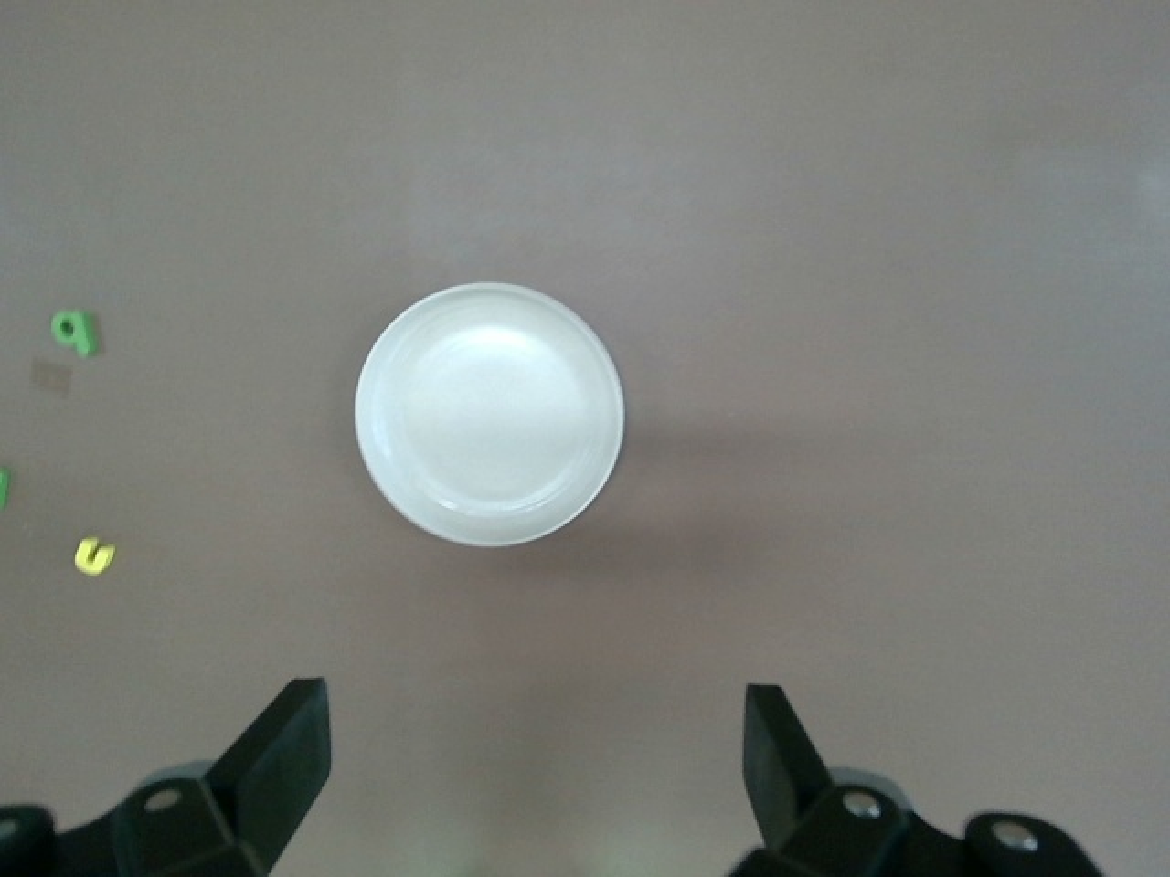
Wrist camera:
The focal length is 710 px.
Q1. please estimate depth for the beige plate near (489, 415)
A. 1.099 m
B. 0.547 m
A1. B

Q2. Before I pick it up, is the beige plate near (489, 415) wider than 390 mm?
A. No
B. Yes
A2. A

